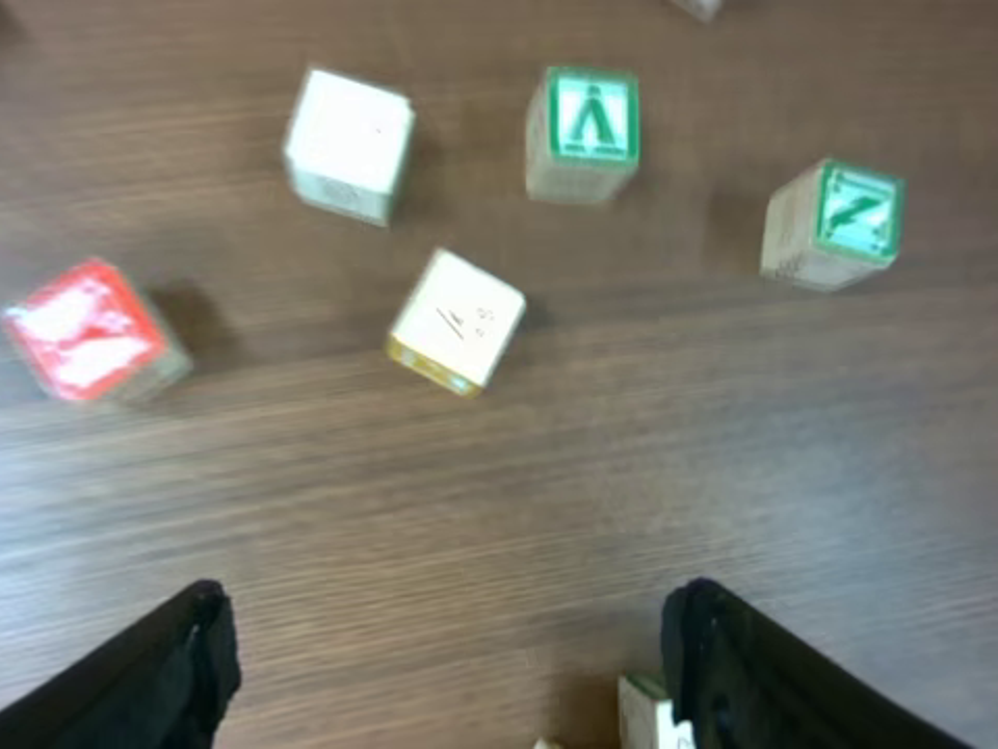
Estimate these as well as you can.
How wide is the pale wooden cube at (346,146), so I know how far to open the claw? Answer in a sentence.
Answer: To grasp the pale wooden cube at (346,146), the gripper must open about 0.035 meters.
depth of the pale wooden cube at (346,146)
Answer in a sentence.
Answer: The distance between the camera and the pale wooden cube at (346,146) comes out to 0.201 meters.
